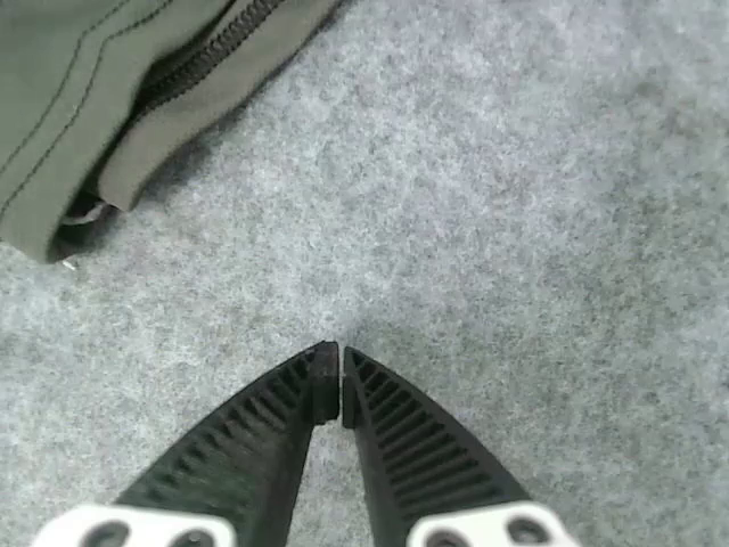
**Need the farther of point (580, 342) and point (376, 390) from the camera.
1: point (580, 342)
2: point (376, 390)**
1

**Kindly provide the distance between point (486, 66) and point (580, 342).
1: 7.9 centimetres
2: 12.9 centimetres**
1

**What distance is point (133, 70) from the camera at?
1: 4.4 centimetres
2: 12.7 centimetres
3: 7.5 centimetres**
2

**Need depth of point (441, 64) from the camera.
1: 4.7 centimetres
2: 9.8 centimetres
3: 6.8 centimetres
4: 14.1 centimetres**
4

